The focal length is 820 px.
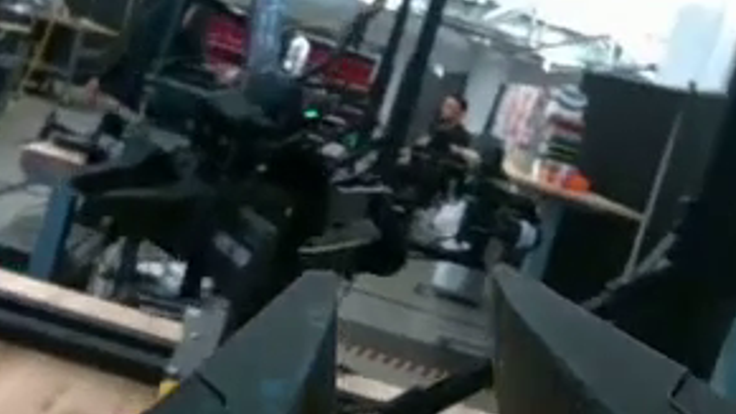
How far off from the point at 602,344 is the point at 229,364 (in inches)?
1.44

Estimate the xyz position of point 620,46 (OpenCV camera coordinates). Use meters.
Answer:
(1.468, -0.932, 4.777)

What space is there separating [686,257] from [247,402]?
72.0 cm

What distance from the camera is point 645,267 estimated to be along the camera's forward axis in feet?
2.451

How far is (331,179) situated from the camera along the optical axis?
2.414 feet

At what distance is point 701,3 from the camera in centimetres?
462.0

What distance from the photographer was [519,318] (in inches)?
3.60

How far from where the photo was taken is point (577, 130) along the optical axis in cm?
426.6

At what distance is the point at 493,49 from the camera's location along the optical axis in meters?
4.857

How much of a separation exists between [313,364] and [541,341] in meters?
0.024

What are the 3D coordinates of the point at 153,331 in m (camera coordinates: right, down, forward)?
(-0.222, 0.128, 0.851)

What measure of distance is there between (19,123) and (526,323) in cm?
579.8

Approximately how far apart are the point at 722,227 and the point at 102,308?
620mm

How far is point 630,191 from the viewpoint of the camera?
4058mm

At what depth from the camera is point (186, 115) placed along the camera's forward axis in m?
0.624

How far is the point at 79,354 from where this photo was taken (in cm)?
74.6

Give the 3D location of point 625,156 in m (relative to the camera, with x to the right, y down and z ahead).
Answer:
(1.270, -0.252, 4.076)

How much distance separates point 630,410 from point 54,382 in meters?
0.694
